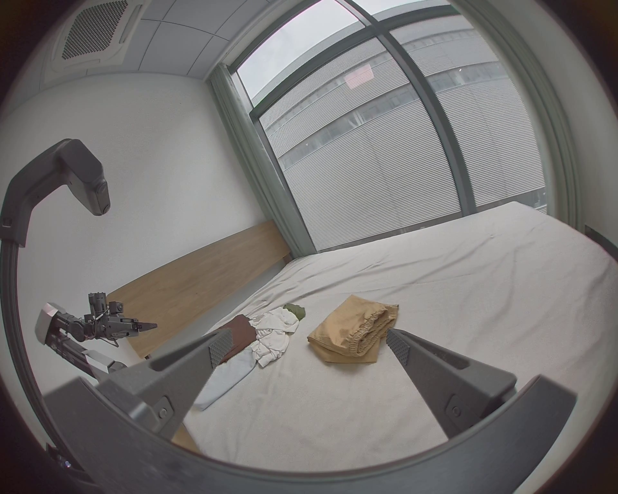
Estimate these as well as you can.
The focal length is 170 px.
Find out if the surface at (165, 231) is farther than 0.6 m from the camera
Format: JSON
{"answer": true}
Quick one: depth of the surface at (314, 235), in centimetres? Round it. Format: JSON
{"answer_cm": 165}
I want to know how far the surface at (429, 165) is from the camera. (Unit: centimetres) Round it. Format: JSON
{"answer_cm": 98}
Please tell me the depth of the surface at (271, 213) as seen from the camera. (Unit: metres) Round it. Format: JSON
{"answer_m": 1.59}
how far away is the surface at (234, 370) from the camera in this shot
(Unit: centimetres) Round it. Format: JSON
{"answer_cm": 49}
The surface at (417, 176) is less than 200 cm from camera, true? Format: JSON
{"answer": true}
